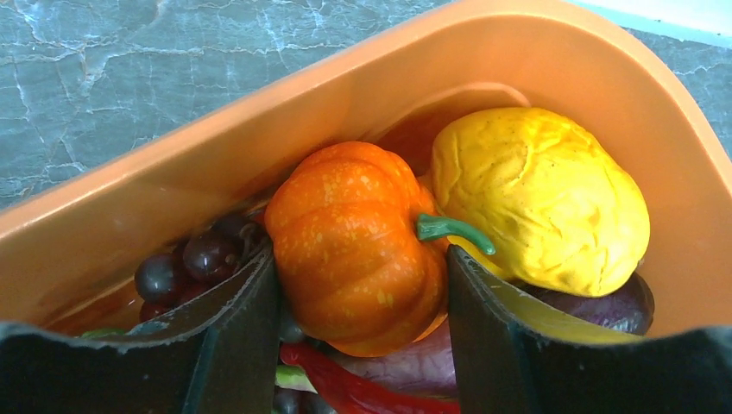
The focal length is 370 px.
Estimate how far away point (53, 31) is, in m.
0.23
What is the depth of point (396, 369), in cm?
14.8
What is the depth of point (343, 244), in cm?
11.3
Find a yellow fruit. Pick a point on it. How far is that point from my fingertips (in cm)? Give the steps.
Where the fingertips would meet: pixel (367, 254), depth ≈ 14.9 cm
Yellow fruit: pixel (526, 178), depth ≈ 13.0 cm
Forward = object depth - fingertip depth = 13.0 - 14.9 = -1.9 cm
Right of the fingertips ≈ 5.6 cm
Down from the fingertips ≈ -2.9 cm
Total distance = √(forward² + right² + down²) = √((-1.9)² + 5.6² + (-2.9)²) = 6.6 cm
